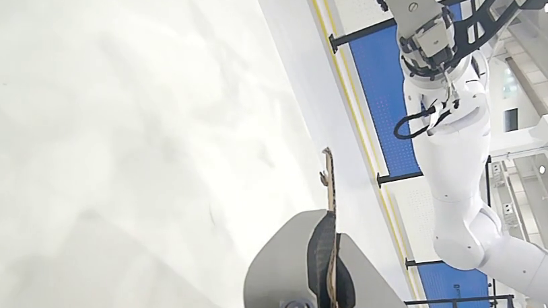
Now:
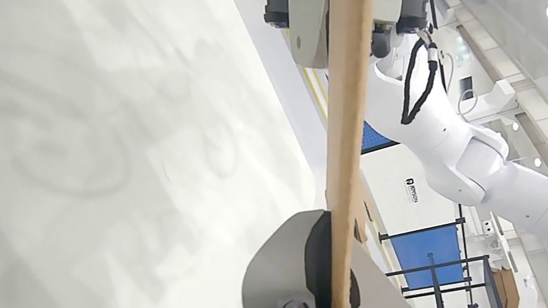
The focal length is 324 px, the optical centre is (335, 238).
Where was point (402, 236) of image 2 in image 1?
[429, 264]
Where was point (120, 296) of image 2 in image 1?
out of view
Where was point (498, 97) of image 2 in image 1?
[543, 131]
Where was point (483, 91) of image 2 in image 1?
[528, 123]
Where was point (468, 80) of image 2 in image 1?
[513, 112]
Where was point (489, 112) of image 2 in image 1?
[532, 145]
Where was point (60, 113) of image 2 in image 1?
[141, 177]
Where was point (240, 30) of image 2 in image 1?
[285, 87]
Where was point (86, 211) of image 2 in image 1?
[151, 249]
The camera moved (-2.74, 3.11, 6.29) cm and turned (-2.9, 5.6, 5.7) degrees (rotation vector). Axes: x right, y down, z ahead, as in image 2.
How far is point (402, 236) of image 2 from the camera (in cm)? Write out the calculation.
In image 1: (429, 264)
Lens distortion: small
With the camera's turn undone = (429, 264) rotated by (2.9, -5.6, -5.7) degrees = (397, 239)
Shift in x = 397 - 402 = -5 px, too small to triangulate
Estimated depth ≈ 394.8 cm
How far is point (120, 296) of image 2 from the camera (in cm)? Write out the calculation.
In image 1: out of view, so can't triangulate
Estimated depth ≈ 21.6 cm
